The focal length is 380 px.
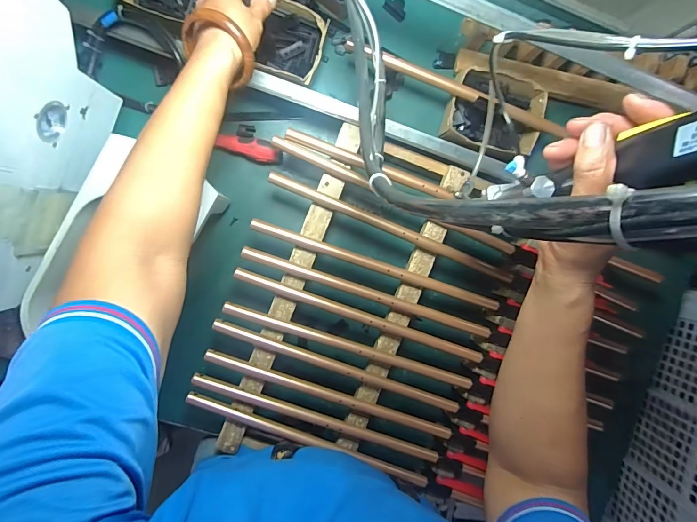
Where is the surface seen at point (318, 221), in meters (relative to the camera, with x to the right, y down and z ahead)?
(-0.043, -0.055, 0.528)

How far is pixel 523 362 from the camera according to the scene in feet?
1.15

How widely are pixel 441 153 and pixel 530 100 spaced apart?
161 mm

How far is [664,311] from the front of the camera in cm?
65.0

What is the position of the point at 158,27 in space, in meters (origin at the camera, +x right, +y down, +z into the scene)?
(-0.247, -0.304, 0.490)

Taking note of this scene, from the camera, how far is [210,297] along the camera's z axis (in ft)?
1.89

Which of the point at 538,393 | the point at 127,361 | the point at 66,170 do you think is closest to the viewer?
the point at 127,361

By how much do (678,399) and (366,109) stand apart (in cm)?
79.2

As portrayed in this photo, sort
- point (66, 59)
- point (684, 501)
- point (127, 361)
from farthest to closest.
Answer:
point (684, 501), point (66, 59), point (127, 361)

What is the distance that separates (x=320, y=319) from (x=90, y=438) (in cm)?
41.4

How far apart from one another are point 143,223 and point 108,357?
11.4 centimetres

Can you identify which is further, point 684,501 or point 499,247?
point 684,501

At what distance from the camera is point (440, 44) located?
1.870 feet

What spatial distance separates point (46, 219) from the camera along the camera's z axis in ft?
1.55

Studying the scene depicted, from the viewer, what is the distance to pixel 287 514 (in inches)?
11.10

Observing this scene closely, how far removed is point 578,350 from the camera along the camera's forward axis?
1.029 feet

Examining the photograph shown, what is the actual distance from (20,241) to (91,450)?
1.220ft

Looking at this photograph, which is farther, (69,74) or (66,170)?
(66,170)

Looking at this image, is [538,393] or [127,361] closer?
[127,361]

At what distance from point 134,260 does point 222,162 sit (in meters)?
0.31

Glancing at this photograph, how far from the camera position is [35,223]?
453 millimetres

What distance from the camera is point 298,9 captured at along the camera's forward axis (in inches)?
19.87

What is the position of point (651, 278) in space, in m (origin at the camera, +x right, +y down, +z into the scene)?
(0.449, 0.025, 0.559)
